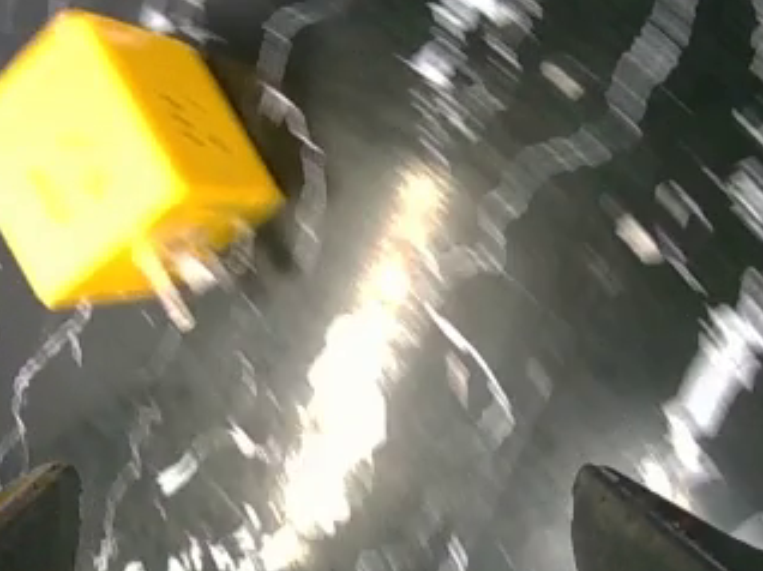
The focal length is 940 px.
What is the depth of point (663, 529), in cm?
11.3
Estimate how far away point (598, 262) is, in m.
0.26
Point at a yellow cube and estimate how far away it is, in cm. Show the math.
Position in the image: (109, 147)
Endpoints: (34, 38), (158, 241)
Apparent size = √((158 - 34)² + (241 - 38)²) = 238 px
Real size ≈ 6.5 cm
Distance = focal length · real size / apparent size = 940 · 6.5 / 238 = 25.7 cm
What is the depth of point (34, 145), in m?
0.26
